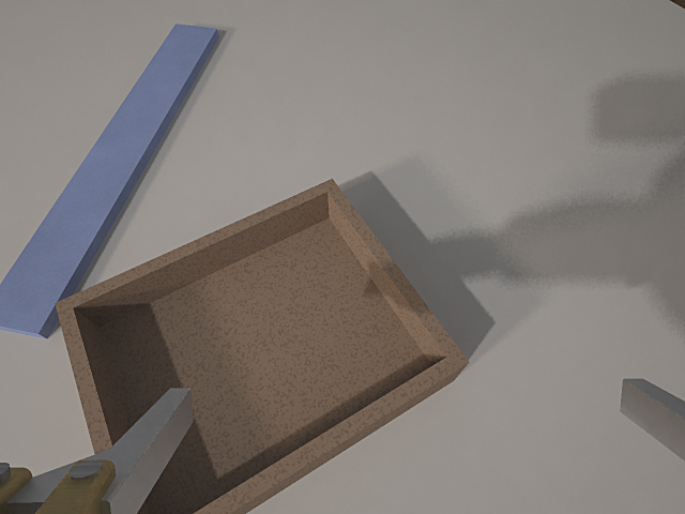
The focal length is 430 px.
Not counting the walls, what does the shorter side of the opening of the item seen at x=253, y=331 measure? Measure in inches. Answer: 3.6
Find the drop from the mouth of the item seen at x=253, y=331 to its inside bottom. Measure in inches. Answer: 0.8
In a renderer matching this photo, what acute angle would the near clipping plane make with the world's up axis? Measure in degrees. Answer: 59
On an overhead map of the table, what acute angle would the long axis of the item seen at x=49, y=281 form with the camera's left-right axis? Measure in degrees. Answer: 79
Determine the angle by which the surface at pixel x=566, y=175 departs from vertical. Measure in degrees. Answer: 90
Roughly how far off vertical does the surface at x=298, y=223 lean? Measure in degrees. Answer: 0
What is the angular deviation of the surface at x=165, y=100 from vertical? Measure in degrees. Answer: 90
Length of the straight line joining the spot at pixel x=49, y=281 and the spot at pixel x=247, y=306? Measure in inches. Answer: 3.8
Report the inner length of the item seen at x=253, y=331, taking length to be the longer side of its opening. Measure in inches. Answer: 4.6
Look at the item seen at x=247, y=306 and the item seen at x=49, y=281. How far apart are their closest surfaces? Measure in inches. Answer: 0.6
